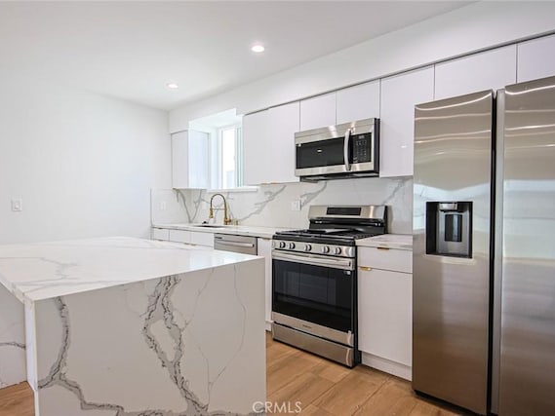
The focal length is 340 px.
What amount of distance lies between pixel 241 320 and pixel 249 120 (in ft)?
8.05

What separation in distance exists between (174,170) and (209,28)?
2421 mm

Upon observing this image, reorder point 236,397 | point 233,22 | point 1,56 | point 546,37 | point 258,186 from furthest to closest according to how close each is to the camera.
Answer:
point 258,186 → point 1,56 → point 233,22 → point 546,37 → point 236,397

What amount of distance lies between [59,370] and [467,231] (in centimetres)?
199

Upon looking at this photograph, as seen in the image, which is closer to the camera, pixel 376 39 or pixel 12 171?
pixel 376 39

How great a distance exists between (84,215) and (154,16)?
7.90 feet

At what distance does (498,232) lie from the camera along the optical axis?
1770 millimetres

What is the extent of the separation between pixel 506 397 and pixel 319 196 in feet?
6.56

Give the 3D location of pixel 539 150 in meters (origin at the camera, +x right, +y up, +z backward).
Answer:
(1.24, 0.27, -1.64)

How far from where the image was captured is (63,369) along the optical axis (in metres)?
0.90

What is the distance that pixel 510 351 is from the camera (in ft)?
5.65

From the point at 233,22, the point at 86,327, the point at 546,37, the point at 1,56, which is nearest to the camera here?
the point at 86,327

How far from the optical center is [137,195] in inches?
162

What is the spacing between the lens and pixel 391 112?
2.48 m

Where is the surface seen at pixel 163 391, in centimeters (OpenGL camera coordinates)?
(-39, -62, -113)

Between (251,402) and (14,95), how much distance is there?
3.51 m

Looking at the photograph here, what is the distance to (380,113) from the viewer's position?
8.30 feet

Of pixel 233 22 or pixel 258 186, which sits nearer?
pixel 233 22

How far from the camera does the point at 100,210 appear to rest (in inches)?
149

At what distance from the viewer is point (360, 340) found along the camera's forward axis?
241cm

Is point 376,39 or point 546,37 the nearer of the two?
point 546,37

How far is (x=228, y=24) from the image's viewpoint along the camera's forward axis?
2.29m

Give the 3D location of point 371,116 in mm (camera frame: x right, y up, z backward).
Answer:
(709, 698, -2581)
